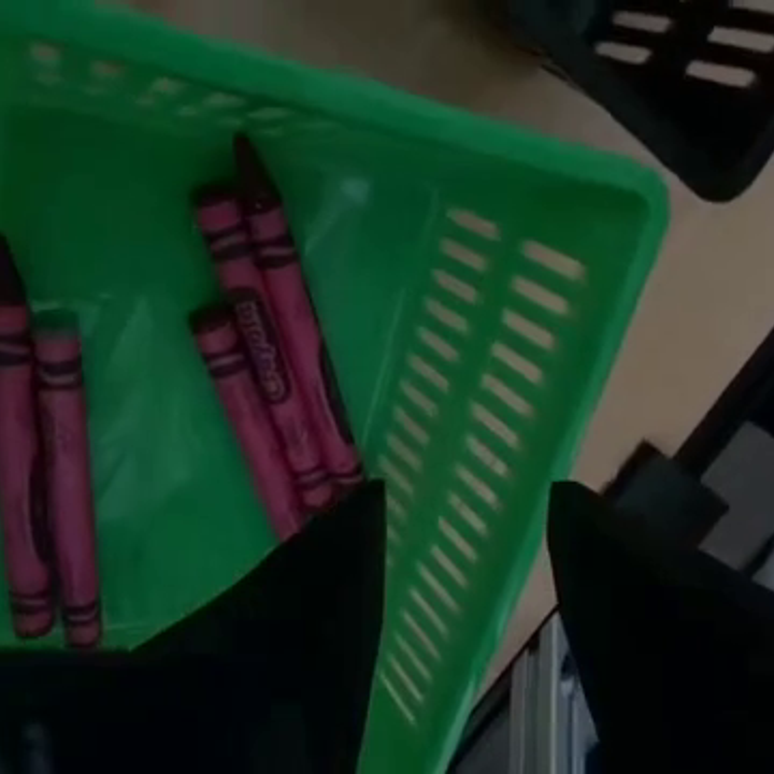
[request] Between the green basket at (33, 119) and the image centre, which has the smaller pixel x-coordinate, the centre or the object?
[reply] the object
[request] If the robot's rightward approach in the camera view was meant to end in line with the magenta-red crayon at (211, 321), which error did it make, overshot or stopped short?
[reply] overshot
[request] To centre the green basket at (33, 119), which direction would be counterproductive to pan, left or right?
[reply] right
[request] From the camera's view, which way would the red crayon at (1, 293) have to be slid to move it toward the gripper, left or right?
[reply] right
[request] Which side, left or right, should the arm veer to deliberately nudge the red crayon at (1, 293)?
[reply] left
